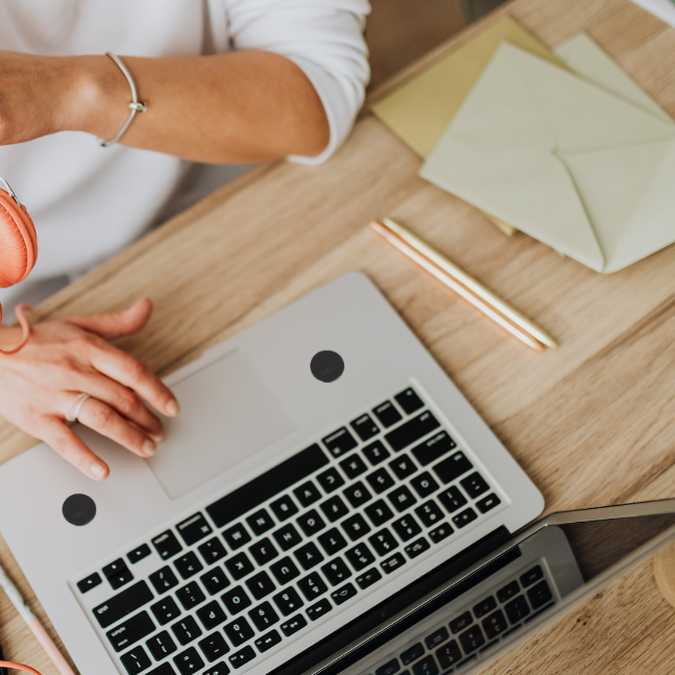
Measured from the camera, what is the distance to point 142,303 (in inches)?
25.2

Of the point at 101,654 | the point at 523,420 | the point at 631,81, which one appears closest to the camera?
the point at 101,654

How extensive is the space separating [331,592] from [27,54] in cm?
53

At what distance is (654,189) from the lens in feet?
2.25

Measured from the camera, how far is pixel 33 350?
632 mm

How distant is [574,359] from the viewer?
66 cm

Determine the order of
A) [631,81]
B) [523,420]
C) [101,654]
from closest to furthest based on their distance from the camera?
1. [101,654]
2. [523,420]
3. [631,81]

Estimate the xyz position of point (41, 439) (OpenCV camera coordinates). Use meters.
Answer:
(-0.27, 0.09, 0.61)

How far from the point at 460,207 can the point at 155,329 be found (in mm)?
337

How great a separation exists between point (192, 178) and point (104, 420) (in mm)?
444

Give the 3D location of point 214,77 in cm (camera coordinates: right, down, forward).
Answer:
(-13, -27, 69)

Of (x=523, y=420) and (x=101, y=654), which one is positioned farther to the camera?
(x=523, y=420)

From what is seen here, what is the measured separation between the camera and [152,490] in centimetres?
60

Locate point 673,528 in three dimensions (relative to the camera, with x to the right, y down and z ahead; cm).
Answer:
(20, 11, 41)

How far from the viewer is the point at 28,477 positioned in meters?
0.60

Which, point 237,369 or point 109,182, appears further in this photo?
point 109,182

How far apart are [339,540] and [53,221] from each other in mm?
501

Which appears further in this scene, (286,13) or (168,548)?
(286,13)

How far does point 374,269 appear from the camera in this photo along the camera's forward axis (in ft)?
2.28

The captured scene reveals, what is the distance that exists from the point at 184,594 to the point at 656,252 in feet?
1.83

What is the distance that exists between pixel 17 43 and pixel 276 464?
50 centimetres

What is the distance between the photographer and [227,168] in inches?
36.8

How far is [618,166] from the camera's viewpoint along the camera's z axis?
70 cm
